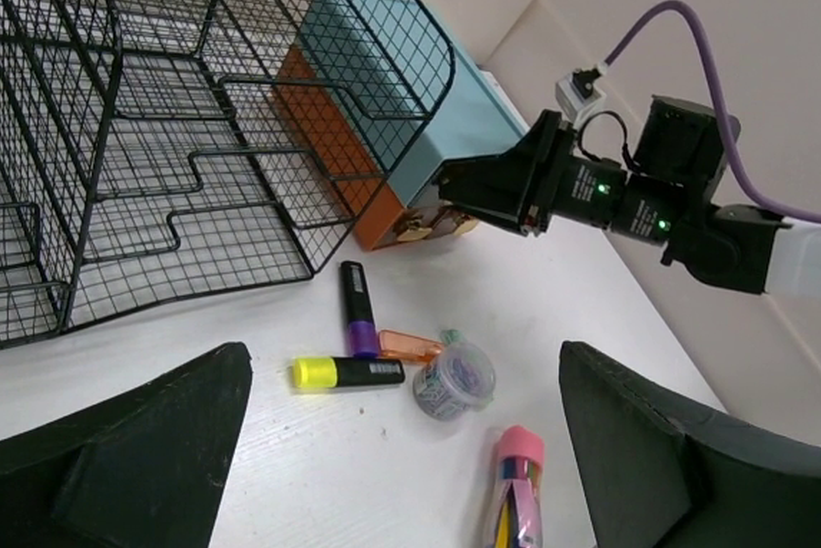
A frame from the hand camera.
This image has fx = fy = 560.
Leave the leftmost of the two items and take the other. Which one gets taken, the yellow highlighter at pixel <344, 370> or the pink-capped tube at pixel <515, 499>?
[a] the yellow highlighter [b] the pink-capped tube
b
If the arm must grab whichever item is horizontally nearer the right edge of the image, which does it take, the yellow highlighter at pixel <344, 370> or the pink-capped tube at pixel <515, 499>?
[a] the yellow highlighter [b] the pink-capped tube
b
